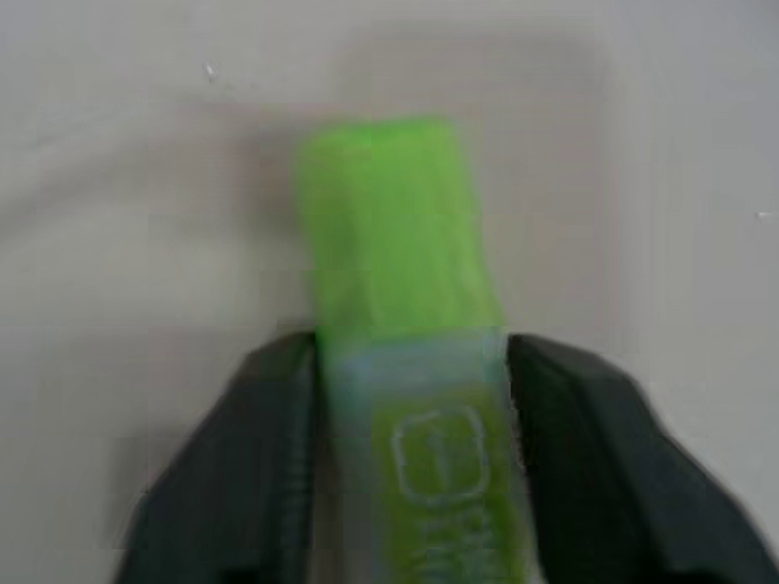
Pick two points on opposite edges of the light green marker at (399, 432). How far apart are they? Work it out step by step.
True size ≈ 2.4 cm
Opposite edges: (335, 446), (511, 410)
Apparent size = sqrt((511 - 335)^2 + (446 - 410)^2) = 180 px
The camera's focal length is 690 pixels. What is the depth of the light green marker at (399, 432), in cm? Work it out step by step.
Depth = focal length * true size / apparent size = 690 * 2.4 / 180 = 9.2 cm
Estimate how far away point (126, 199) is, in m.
0.104
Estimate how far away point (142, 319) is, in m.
0.099
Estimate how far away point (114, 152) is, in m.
0.105
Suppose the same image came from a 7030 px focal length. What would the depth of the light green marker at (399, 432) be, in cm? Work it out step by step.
Depth = focal length * true size / apparent size = 7030 * 2.4 / 180 = 93.7 cm
